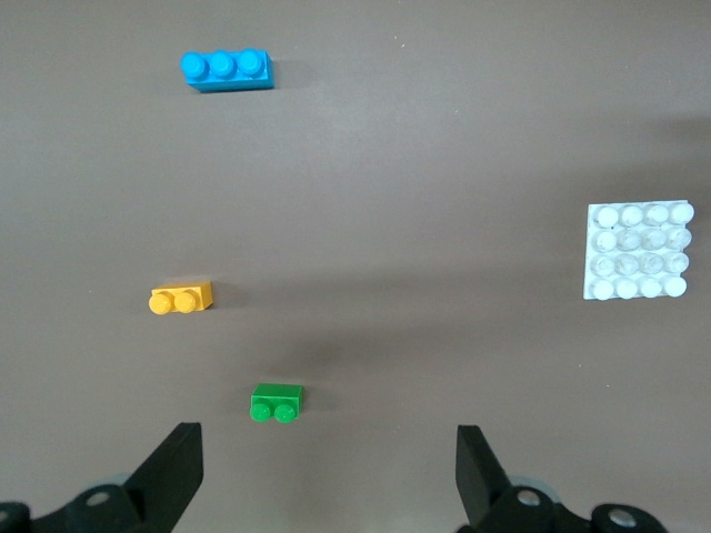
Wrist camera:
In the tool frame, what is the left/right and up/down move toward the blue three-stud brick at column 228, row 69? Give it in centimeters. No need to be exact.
You'd move 14 centimeters to the left and 26 centimeters up.
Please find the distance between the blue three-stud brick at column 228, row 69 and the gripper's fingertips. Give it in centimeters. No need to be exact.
Estimated at 45 centimeters.
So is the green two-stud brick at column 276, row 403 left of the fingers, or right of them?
Easy: left.
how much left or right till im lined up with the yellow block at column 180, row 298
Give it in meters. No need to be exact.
0.21 meters to the left, more or less.
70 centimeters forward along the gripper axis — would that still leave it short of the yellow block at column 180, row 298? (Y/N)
N
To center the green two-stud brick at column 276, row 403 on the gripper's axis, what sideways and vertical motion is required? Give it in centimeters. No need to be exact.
Aligning the claw with the green two-stud brick at column 276, row 403 in the end effector's frame takes 10 centimeters to the left and 15 centimeters down.
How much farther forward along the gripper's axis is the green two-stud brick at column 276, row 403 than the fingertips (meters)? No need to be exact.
Approx. 0.39 meters.
